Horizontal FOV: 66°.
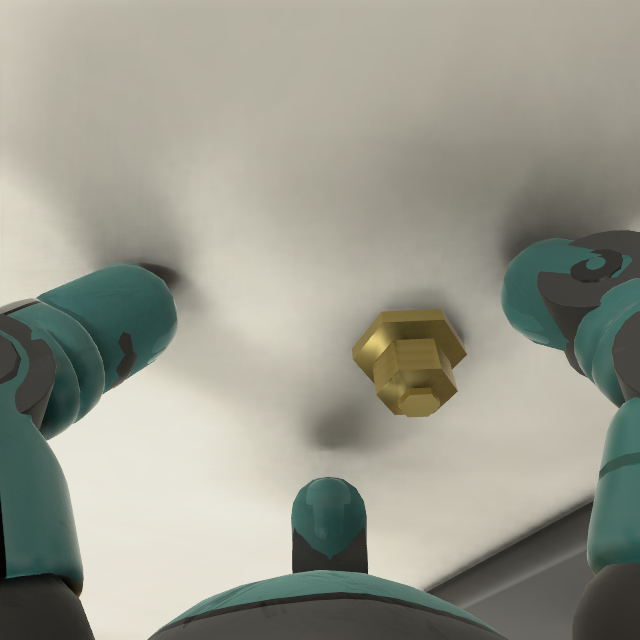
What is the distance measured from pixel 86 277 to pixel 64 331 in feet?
0.065

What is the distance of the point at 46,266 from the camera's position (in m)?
0.114

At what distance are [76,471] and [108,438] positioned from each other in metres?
0.026

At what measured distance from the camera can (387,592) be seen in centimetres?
3.3

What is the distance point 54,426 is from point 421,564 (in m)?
0.203

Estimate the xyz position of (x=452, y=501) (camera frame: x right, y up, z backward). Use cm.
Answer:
(5.1, -7.1, -19.2)

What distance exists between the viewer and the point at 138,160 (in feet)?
0.318

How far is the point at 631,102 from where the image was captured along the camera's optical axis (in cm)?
9.0

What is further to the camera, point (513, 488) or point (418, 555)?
point (418, 555)

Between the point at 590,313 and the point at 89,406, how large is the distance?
0.289ft

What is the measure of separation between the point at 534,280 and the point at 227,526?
0.536 ft

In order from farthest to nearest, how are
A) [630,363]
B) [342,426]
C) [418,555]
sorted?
[418,555] → [342,426] → [630,363]

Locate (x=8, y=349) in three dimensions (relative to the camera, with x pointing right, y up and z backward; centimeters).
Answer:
(-4.6, -0.4, -7.2)

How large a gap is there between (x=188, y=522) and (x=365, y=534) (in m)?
0.092

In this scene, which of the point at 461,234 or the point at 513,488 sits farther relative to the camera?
the point at 513,488

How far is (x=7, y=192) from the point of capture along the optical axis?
0.332 ft

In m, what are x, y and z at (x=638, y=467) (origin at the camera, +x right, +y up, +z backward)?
(0.039, -0.018, -0.061)

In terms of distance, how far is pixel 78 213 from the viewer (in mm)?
105

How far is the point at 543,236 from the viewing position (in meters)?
0.110

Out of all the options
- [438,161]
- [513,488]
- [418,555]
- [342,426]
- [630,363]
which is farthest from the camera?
[418,555]

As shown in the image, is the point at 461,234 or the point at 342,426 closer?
the point at 461,234

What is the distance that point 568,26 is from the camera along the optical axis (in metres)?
0.082

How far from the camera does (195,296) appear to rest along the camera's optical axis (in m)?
0.121
